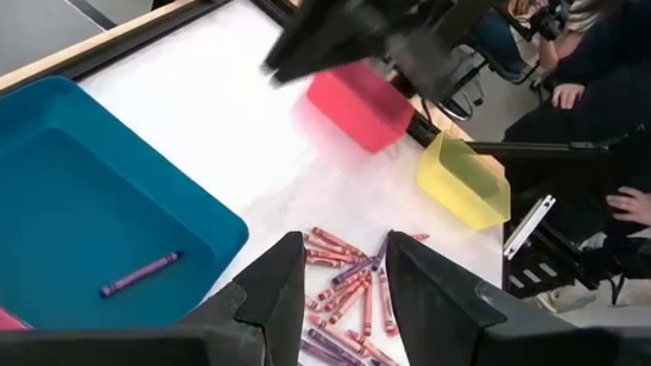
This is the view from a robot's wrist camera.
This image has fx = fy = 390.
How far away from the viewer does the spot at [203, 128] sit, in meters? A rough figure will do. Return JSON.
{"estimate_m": 0.55}
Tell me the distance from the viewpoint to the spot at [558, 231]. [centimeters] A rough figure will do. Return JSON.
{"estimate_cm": 105}
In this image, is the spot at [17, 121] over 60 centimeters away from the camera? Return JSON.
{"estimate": false}
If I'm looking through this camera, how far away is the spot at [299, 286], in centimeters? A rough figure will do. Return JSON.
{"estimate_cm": 9}
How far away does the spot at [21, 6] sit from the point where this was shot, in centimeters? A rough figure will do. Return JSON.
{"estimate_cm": 137}
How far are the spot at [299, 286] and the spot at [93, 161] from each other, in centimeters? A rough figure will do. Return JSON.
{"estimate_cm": 42}
